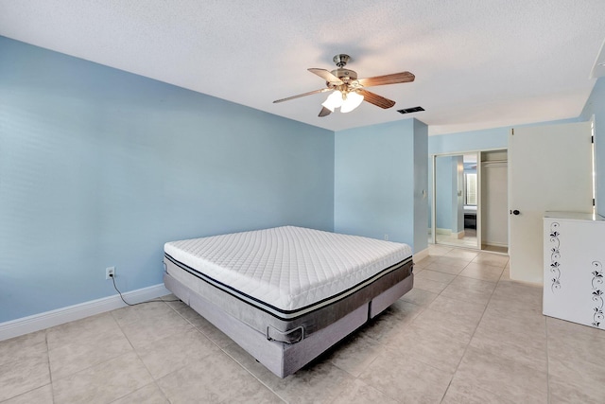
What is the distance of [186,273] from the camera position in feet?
8.04

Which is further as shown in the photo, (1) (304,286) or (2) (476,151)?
(2) (476,151)

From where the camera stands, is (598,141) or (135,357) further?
(598,141)

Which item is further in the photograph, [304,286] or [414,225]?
[414,225]

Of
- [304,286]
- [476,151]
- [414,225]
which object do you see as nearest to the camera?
[304,286]

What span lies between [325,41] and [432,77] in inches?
53.7

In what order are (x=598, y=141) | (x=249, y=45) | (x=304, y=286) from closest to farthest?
(x=304, y=286), (x=249, y=45), (x=598, y=141)

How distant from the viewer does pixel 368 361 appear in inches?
74.3

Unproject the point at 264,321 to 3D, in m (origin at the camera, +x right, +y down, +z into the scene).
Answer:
(-0.25, 0.76, 1.66)

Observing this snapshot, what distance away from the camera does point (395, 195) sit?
14.8ft

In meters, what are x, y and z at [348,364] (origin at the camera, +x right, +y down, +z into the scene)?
(0.33, 1.16, 1.86)

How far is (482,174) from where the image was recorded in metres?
5.68

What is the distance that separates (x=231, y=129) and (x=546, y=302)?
4.11 m

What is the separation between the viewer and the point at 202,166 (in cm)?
334

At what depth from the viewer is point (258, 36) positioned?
6.68 ft

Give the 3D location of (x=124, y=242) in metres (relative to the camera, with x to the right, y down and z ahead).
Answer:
(-1.89, 0.43, 2.75)

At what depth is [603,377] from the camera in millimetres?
1714

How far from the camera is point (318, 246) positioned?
289 centimetres

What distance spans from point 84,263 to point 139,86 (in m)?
1.91

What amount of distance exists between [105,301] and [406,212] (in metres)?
4.24

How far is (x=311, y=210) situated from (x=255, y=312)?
3291mm

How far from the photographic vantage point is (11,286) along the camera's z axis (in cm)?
219

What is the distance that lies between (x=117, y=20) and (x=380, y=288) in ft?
9.78
